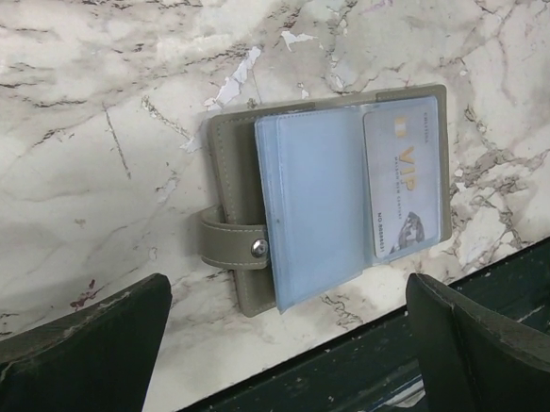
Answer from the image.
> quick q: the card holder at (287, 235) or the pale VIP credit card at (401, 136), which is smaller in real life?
pale VIP credit card
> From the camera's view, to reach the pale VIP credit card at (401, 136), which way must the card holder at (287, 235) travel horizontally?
right
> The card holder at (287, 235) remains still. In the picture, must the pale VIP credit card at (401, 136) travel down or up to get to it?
down
